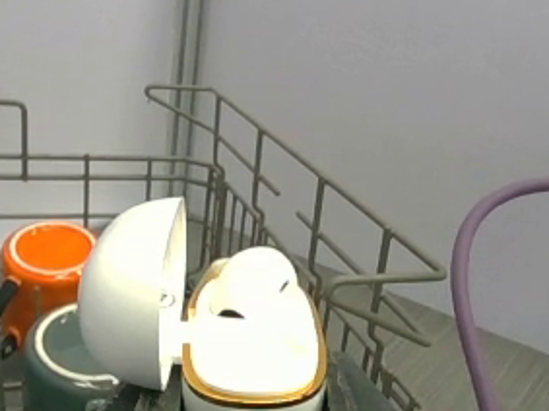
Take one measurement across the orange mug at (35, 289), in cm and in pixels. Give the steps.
Actual size ≈ 10.6 cm
Edge pixels: (20, 346), (55, 221)
Apparent size = √((55 − 20)² + (346 − 221)²) = 130 px
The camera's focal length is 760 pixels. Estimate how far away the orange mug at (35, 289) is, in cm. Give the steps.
Depth = focal length × actual size ÷ apparent size = 760 × 10.6 ÷ 130 = 62.0 cm
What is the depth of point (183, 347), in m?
0.120
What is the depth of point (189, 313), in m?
0.127
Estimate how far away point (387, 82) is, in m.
0.881
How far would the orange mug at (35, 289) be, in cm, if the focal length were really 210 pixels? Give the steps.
Depth = focal length × actual size ÷ apparent size = 210 × 10.6 ÷ 130 = 17.1 cm
